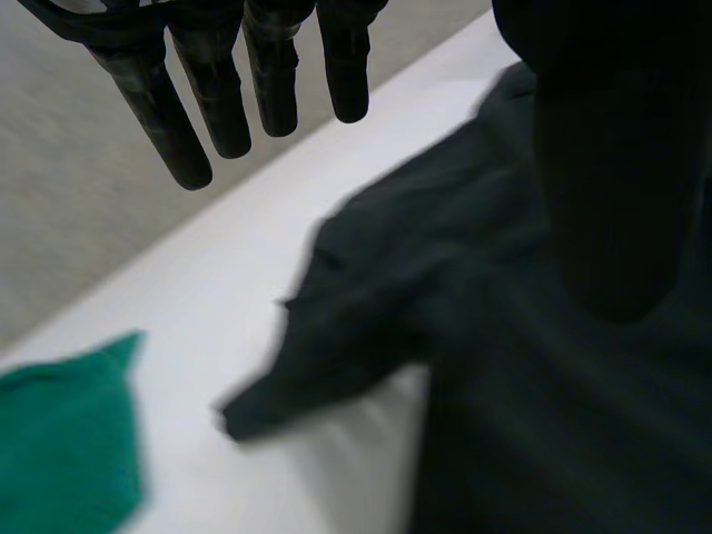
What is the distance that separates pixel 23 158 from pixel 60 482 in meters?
0.473

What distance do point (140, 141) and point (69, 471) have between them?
0.485 meters

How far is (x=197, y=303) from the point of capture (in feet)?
1.564

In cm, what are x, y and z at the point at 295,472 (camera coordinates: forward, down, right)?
(26.3, 12.2, -3.7)

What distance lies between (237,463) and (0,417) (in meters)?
0.289

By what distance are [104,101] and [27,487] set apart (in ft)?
1.670

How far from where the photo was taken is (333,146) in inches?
26.16

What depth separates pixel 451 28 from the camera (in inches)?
33.50

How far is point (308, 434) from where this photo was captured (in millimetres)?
280

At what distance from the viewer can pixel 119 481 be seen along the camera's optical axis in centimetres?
30.7

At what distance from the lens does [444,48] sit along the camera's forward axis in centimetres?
81.4

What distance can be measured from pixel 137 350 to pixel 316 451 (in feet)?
0.897

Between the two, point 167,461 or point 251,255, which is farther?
point 251,255

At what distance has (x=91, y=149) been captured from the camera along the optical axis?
619 millimetres

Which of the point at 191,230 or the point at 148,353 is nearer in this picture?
the point at 148,353

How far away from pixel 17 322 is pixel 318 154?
51.4 cm

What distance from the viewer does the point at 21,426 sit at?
39.6 centimetres

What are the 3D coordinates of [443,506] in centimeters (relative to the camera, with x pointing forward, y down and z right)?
(20.6, 11.2, 4.1)

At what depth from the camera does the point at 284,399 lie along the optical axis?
0.283 meters

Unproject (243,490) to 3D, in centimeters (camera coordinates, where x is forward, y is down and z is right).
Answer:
(27.0, 13.6, -7.1)

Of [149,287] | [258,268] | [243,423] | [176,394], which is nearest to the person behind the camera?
[243,423]

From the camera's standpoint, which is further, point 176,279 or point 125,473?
point 176,279

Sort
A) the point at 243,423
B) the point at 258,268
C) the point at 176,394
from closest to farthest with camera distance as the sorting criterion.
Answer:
the point at 243,423 < the point at 176,394 < the point at 258,268
